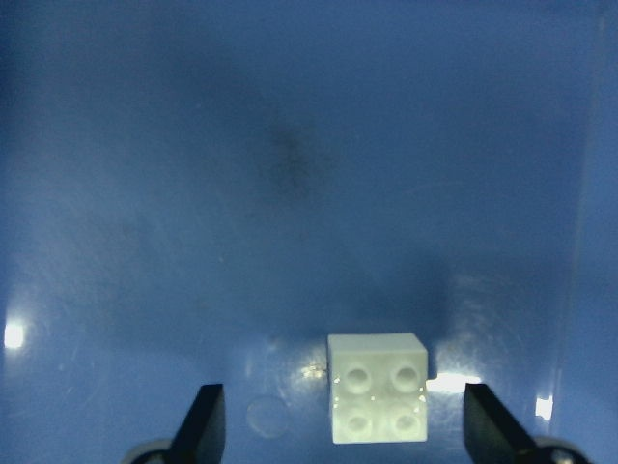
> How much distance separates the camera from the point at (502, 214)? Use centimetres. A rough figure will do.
Around 18 cm.
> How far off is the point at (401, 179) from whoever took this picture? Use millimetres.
I'd say 181 mm.
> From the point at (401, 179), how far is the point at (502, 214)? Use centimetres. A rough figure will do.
Best guess: 4 cm.
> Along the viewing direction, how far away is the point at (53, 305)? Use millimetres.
The point at (53, 305) sits about 183 mm away.
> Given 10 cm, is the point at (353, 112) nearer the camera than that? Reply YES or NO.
NO
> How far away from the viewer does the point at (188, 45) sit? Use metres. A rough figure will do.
Around 0.18 m.
